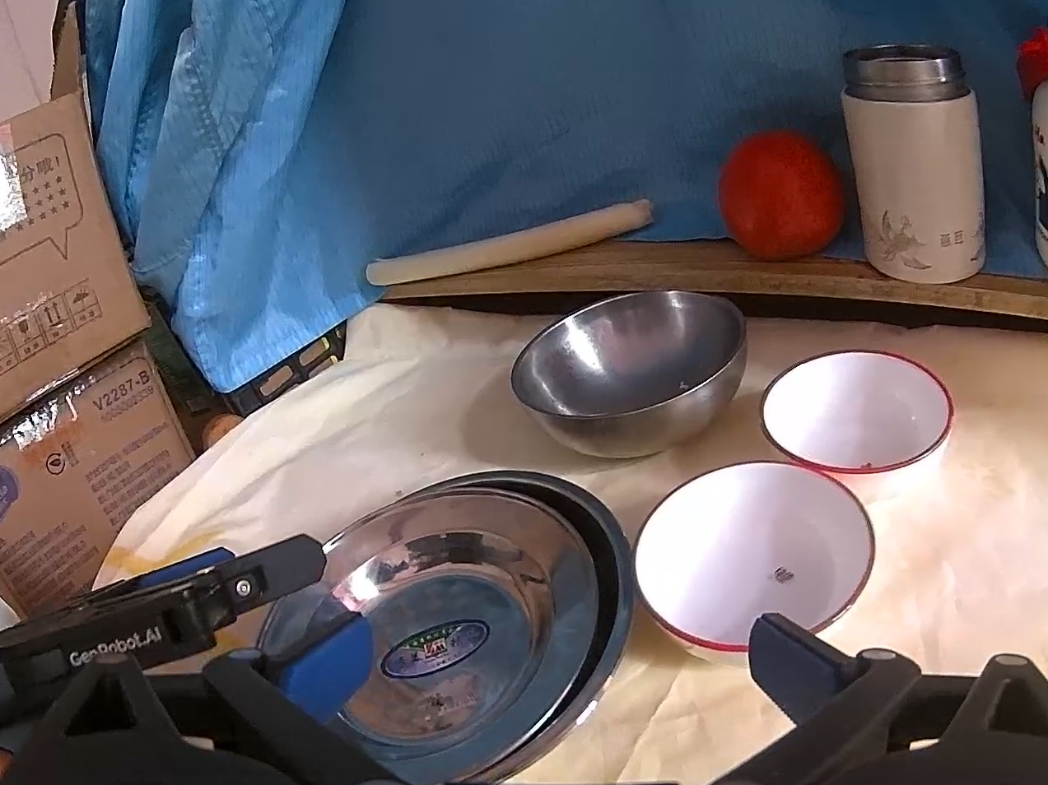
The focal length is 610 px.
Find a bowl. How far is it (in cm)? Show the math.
Location: (633, 373)
Opposite edges: (515, 394), (745, 358)
Size in pixels = sqrt((745 - 515)**2 + (394 - 358)**2) = 233 px
Real size ~ 12.1 cm
Depth = focal length * real size / size in pixels = 610 * 12.1 / 233 = 31.7 cm
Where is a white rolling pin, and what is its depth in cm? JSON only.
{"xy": [574, 232], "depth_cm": 39.1}
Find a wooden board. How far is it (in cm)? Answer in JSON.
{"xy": [610, 266], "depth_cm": 36.8}
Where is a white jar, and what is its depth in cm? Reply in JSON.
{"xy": [907, 103], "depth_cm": 19.2}
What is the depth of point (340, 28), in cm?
33.7
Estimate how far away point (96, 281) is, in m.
0.32
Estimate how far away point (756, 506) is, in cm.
24.1
